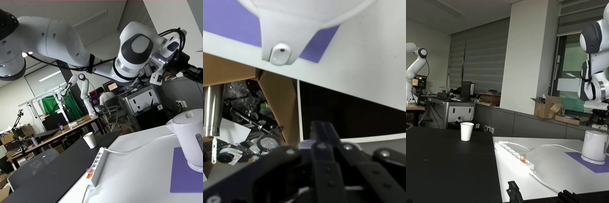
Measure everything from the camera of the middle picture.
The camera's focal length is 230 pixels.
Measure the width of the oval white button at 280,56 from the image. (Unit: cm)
1.8 centimetres
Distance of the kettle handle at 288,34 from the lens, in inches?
7.0 inches
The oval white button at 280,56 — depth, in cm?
20.1 centimetres
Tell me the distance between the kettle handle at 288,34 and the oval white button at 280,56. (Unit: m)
0.026 metres
